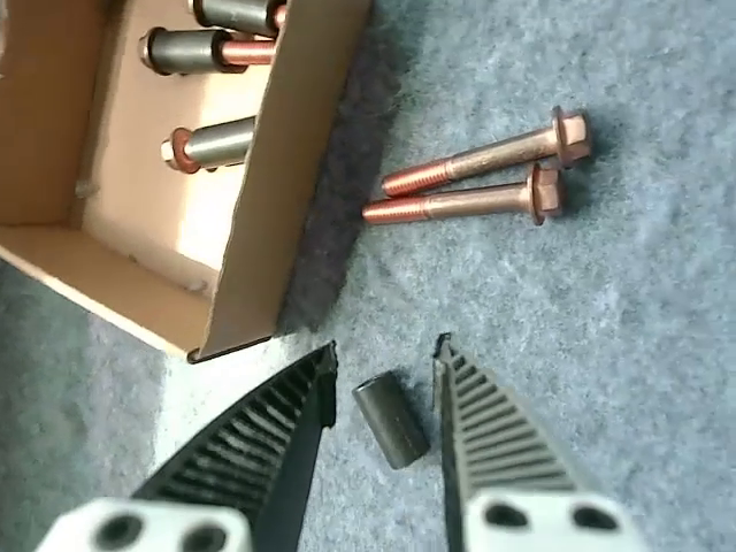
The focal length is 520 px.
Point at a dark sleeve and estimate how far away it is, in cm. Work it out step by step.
Location: (391, 419)
Opposite edges: (372, 377), (413, 461)
Apparent size = sqrt((413 - 372)^2 + (461 - 377)^2) = 93 px
True size: about 3.5 cm
Distance = focal length * true size / apparent size = 520 * 3.5 / 93 = 19.6 cm
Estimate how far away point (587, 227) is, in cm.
17.6
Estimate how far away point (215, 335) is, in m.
0.196
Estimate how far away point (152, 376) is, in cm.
27.6
